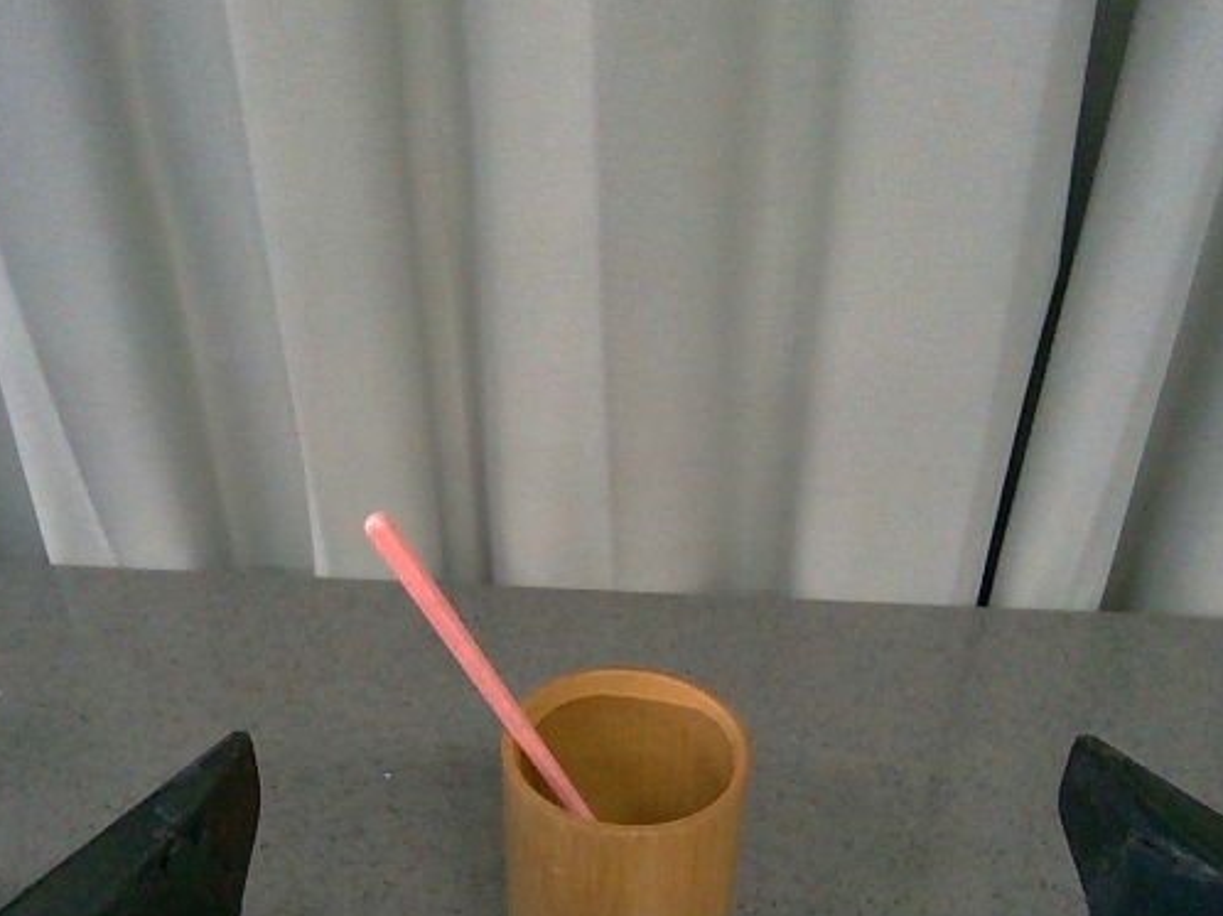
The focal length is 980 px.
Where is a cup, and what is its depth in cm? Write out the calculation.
Location: (622, 897)
Opposite edges: (507, 876), (735, 876)
Size in pixels = 735 - 507 = 228 px
Physical size: about 7.6 cm
Depth = focal length * physical size / size in pixels = 980 * 7.6 / 228 = 32.7 cm
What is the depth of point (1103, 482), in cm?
57.4
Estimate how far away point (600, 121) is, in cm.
48.2
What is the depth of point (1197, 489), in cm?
58.9
